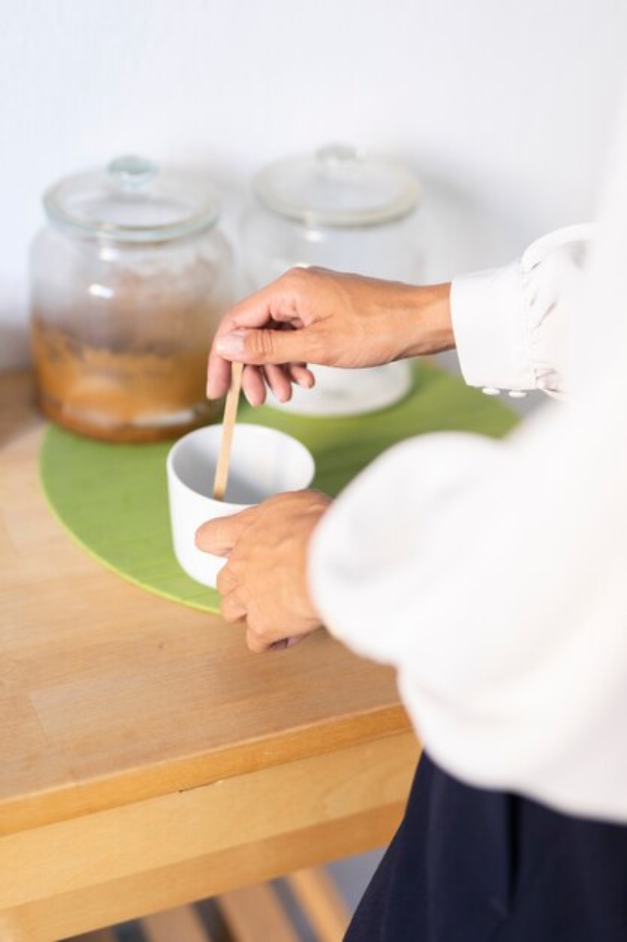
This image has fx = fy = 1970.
- Between point [324, 21] and the glass jar lid at [133, 202], what's the distance?
- about 0.8 ft
- i need the depth for the glass jar at [127, 301]
- about 5.1 ft
- What depth does the camera see the glass jar lid at [133, 202] at?
- about 5.1 ft
- Judging from the image, how far is the shirt cuff at [492, 330] from the white ceramic cup at [244, 489]?
- about 0.7 ft
